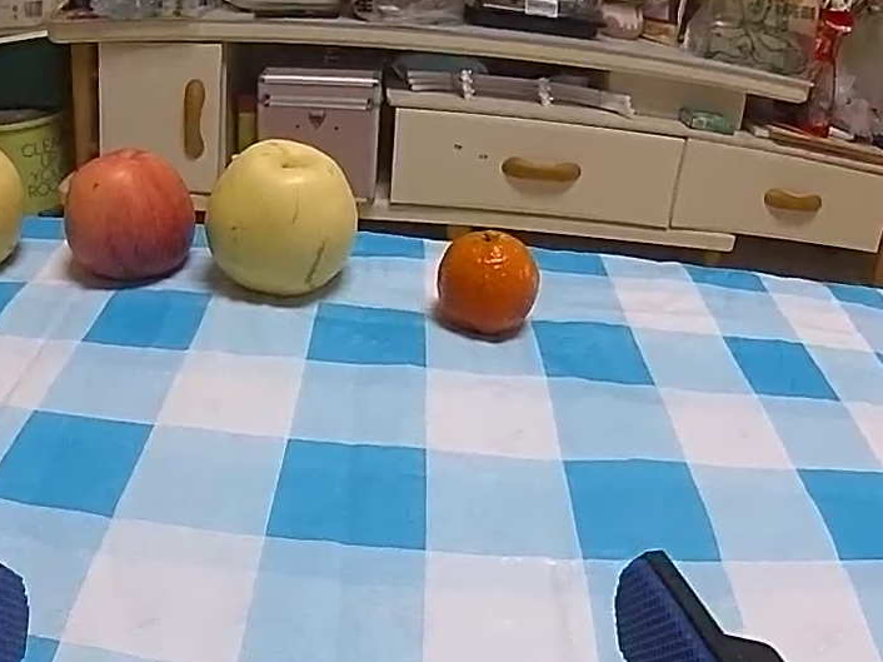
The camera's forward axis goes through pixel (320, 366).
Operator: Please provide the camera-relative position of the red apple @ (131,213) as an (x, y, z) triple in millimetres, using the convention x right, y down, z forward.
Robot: [-104, -75, 395]
